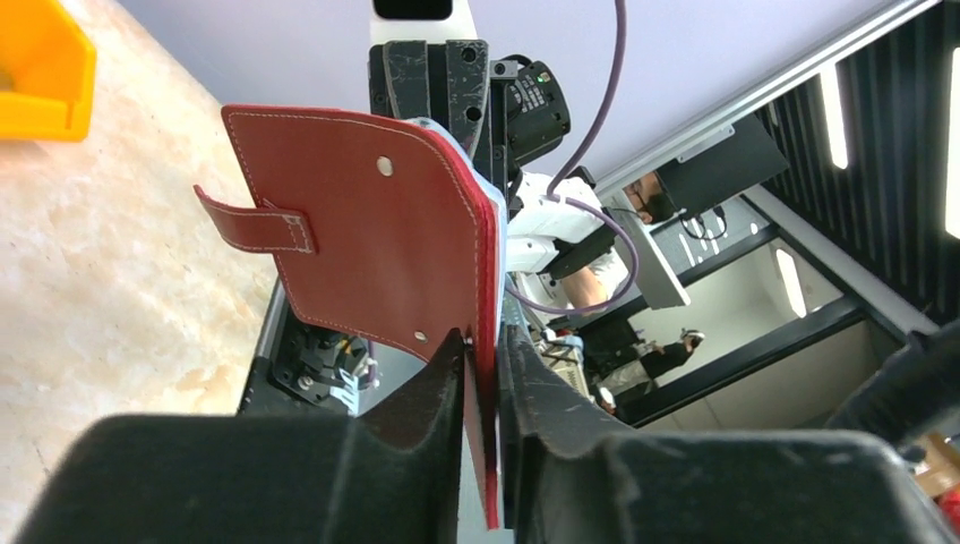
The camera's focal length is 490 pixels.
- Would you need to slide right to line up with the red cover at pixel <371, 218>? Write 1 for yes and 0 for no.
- 0
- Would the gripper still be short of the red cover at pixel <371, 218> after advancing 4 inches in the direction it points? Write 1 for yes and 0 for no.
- 0
